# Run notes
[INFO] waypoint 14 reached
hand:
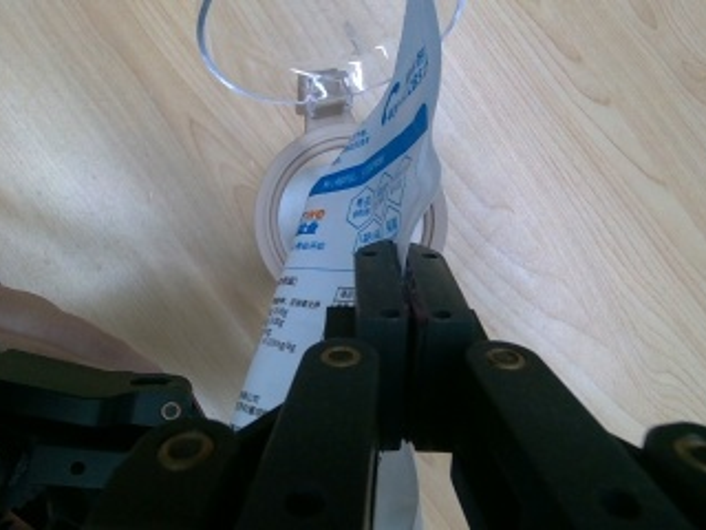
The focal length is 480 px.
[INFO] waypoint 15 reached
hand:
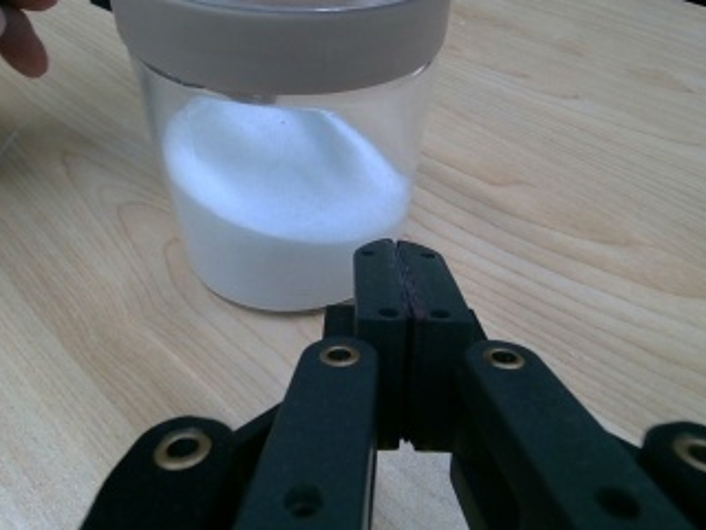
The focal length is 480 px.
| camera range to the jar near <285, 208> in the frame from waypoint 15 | 11.6 centimeters |
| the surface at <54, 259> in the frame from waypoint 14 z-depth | 26.9 centimeters |
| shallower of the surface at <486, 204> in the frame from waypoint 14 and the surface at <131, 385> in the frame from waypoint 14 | The surface at <131, 385> in the frame from waypoint 14 |
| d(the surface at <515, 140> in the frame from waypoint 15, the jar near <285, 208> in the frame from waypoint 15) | 15.7 centimeters |
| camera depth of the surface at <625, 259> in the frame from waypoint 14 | 30.7 centimeters |
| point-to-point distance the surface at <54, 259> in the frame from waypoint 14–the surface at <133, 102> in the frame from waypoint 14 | 10.0 centimeters |
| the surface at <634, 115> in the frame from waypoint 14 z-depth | 30.8 centimeters |
